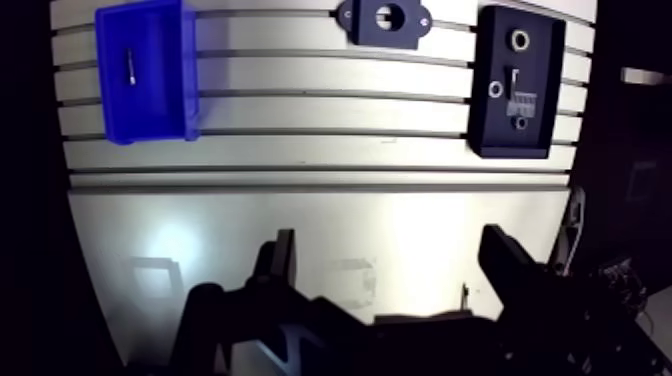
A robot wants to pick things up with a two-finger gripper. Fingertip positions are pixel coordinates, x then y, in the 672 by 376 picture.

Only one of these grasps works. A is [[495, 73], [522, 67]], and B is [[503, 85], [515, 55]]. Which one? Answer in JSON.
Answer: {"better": "A", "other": "slips"}

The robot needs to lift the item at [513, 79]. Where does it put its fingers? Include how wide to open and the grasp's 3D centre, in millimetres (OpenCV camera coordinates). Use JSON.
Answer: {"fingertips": [[494, 93], [526, 66]], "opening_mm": 66, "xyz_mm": [261, -155, 469]}

